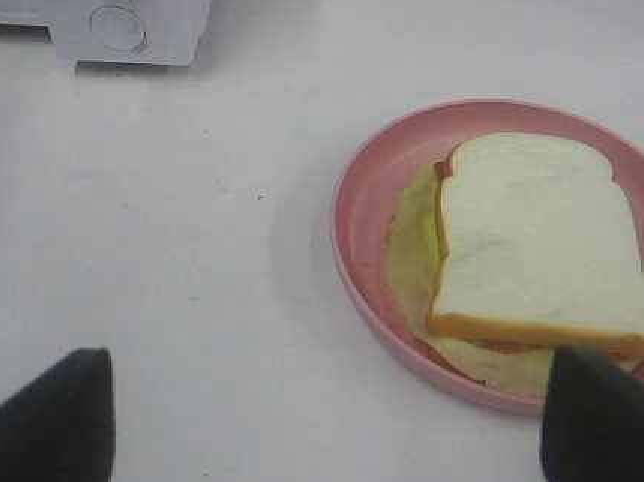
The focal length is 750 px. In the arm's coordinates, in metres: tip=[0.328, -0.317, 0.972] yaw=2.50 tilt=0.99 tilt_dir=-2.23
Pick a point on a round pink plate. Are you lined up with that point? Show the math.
Round pink plate: pixel (362, 212)
Spot straight below the gripper: below the picture
Offset right in the picture ≈ 0.032 m
Offset up in the picture ≈ 0.210 m
Picture right, in the arm's axes = (cos(yaw), sin(yaw)) = (cos(2.50), sin(2.50)) = (-0.801, 0.598)
Picture up, in the arm's axes = (-sin(yaw), cos(yaw)) = (-0.598, -0.801)
Move = offset right · picture right + offset up · picture up = 0.032 · (-0.801, 0.598) + 0.210 · (-0.598, -0.801) = (-0.151, -0.149) m
Target = tip + move = (0.328, -0.317) + (-0.151, -0.149) = (0.177, -0.466) m
Length of the move = √((-0.151)² + (-0.149)²) = 0.212 m
Lined up (within 0.02 m)? 0.212 ≥ 0.02, so no
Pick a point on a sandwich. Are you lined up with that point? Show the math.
Sandwich: pixel (533, 259)
Spot straight below the gripper: below the picture
Offset right in the picture ≈ 0.111 m
Offset up in the picture ≈ 0.152 m
Picture right, in the arm's axes = (cos(yaw), sin(yaw)) = (cos(2.50), sin(2.50)) = (-0.801, 0.598)
Picture up, in the arm's axes = (-sin(yaw), cos(yaw)) = (-0.598, -0.801)
Move = offset right · picture right + offset up · picture up = 0.111 · (-0.801, 0.598) + 0.152 · (-0.598, -0.801) = (-0.180, -0.055) m
Target = tip + move = (0.328, -0.317) + (-0.180, -0.055) = (0.148, -0.372) m
Length of the move = √((-0.180)² + (-0.055)²) = 0.188 m
Lined up (within 0.02 m)? 0.188 ≥ 0.02, so no
